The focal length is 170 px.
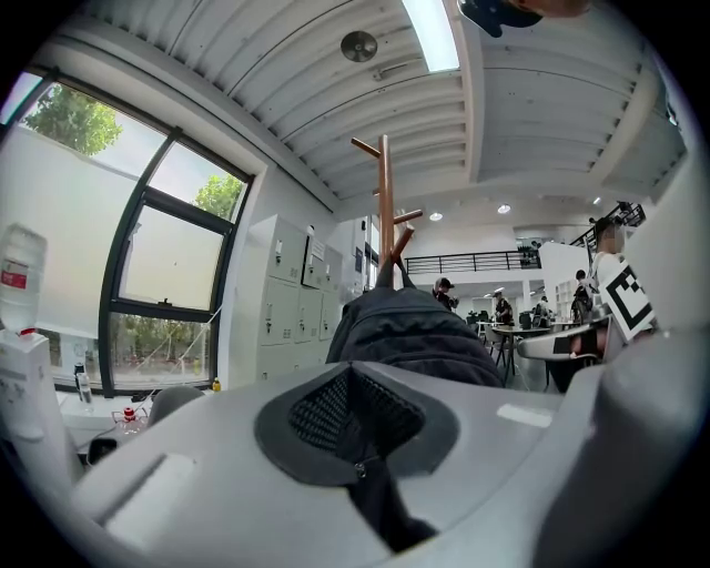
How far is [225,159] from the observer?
1.20m

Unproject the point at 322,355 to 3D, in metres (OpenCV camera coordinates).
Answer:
(-0.286, 0.694, 1.468)

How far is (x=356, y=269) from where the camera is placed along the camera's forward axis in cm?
322.3

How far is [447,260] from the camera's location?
20.274 ft

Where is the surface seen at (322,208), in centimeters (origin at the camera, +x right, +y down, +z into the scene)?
(-43.6, -104.1, 224.1)

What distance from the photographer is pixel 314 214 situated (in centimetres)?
208.5

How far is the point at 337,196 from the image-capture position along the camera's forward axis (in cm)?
238.4

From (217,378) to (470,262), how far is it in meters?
7.57

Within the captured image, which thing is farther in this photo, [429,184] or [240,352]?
[429,184]

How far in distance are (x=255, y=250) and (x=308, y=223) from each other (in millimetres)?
1037

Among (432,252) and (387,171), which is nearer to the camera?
(387,171)

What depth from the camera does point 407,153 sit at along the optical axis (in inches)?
60.97

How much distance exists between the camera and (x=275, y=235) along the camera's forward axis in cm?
105.1

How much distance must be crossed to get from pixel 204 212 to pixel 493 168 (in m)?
3.08

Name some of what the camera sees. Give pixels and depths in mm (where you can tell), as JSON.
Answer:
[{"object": "backpack", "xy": [406, 333]}, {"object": "rack", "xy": [384, 200], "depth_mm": 358}]

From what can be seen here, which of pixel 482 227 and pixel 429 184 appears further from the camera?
pixel 482 227

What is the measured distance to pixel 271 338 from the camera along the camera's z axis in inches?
39.42

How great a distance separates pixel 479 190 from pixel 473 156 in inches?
19.36
